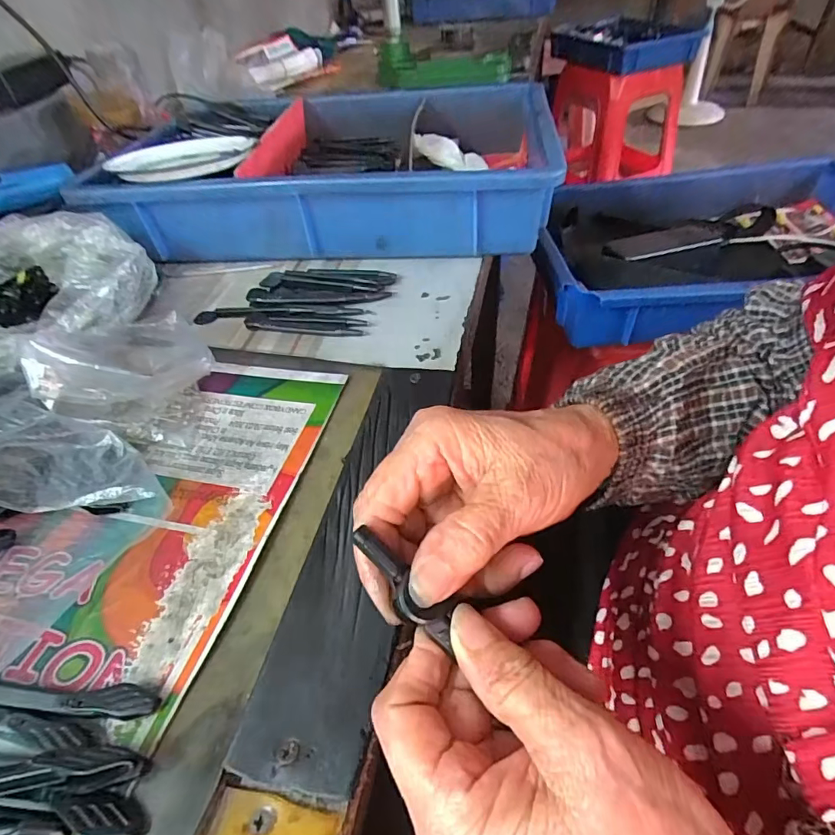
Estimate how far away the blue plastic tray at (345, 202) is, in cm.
52.5
